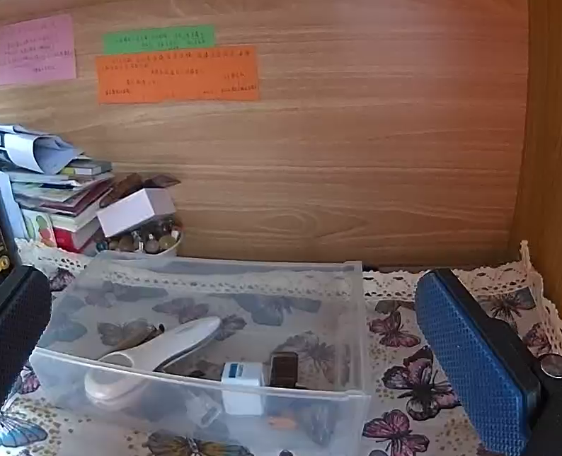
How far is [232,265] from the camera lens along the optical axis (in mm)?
400

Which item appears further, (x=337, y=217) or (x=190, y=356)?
(x=337, y=217)

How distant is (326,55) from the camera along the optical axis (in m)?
0.447

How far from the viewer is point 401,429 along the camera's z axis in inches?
12.01

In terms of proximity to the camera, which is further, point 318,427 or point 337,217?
point 337,217

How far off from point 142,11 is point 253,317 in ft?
1.203

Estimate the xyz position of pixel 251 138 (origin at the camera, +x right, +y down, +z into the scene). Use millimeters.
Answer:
(-34, -103, 500)

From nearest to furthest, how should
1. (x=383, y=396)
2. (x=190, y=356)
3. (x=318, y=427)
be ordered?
(x=318, y=427)
(x=383, y=396)
(x=190, y=356)

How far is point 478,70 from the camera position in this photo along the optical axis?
42.8cm

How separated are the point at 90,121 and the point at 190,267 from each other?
25.4 centimetres

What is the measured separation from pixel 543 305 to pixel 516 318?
0.041 m

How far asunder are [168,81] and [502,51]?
15.42 inches

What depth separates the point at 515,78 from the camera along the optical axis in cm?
42.4

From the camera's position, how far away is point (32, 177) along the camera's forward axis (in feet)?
1.491

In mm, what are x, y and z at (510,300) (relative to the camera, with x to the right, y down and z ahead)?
(243, 85, 415)

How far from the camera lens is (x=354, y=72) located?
0.451 m

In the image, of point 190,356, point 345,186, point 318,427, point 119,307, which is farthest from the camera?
point 345,186

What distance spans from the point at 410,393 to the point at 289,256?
0.861 ft

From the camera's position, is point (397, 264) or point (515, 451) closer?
point (515, 451)

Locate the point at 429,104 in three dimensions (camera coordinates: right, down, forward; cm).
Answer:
(16.9, -13.1, 45.5)

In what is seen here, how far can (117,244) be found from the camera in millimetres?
490

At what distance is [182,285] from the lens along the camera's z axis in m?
0.485

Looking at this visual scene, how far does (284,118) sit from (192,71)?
120 millimetres
